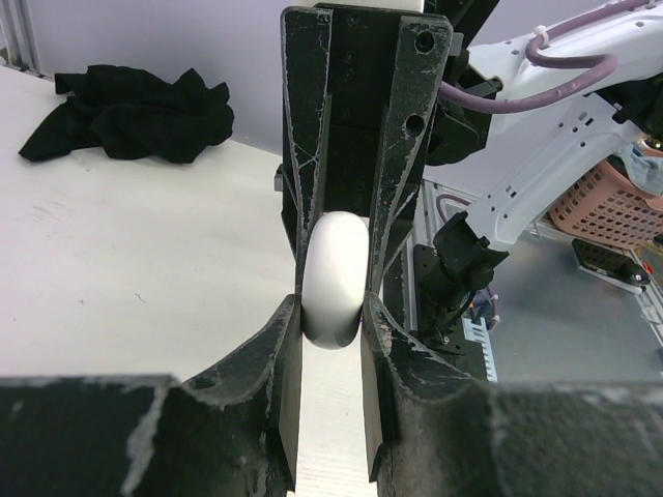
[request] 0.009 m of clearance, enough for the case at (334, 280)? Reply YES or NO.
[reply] NO
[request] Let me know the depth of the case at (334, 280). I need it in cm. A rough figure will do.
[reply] 12 cm
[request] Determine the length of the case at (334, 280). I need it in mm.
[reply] 46 mm
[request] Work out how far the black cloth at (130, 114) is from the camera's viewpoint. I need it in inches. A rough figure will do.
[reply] 23 in
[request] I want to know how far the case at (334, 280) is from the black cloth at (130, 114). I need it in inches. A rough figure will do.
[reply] 23 in
